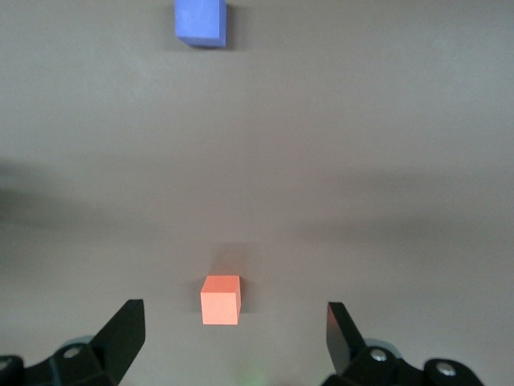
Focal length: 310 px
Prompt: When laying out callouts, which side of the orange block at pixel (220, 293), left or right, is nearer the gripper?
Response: right

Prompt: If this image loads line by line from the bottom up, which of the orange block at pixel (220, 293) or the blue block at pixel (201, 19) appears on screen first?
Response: the orange block

